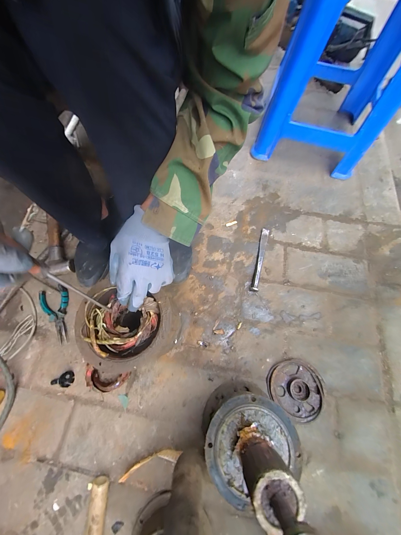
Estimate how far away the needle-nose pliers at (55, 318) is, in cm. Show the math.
Edge pixels: (44, 291), (61, 344)
Real size across the view ≈ 14.6 cm
Size in the image = sqrt((61 - 44)^2 + (344 - 291)^2) = 56 px
Focal length ≈ 200 px
Depth = focal length * real size / size in the image = 200 * 14.6 / 56 = 52.1 cm
